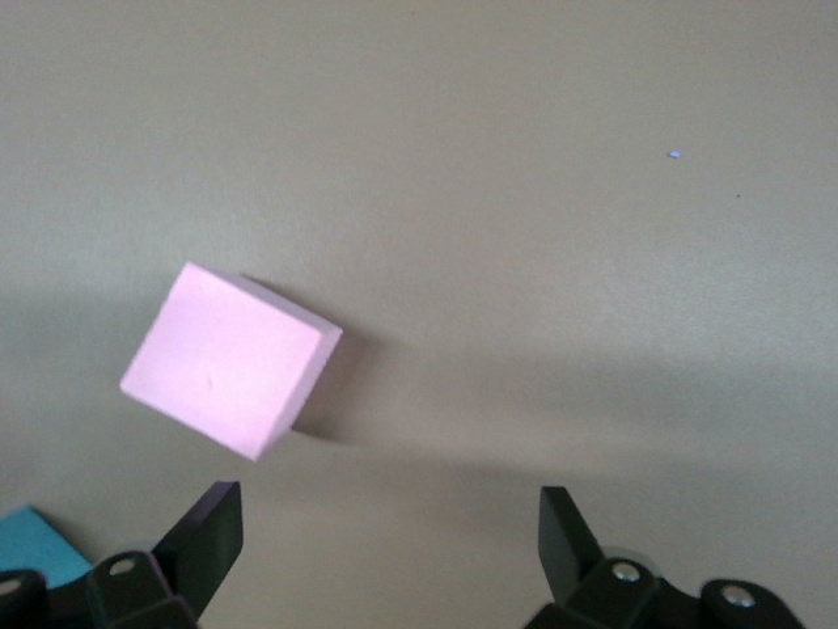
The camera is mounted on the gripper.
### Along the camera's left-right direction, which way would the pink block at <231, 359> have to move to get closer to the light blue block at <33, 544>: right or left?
Left.

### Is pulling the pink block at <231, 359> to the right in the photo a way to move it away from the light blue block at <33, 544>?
Yes.

